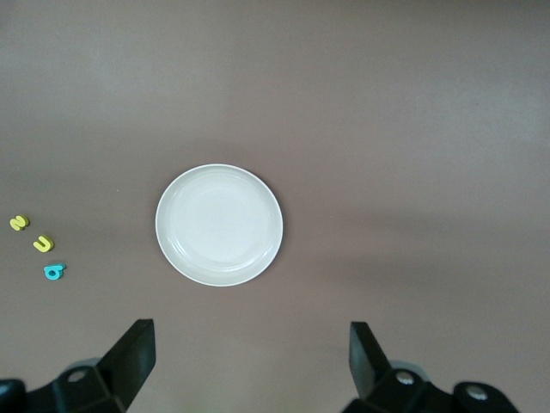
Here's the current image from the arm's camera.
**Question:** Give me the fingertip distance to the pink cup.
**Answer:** Not found

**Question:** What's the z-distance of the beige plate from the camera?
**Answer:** Around 541 mm

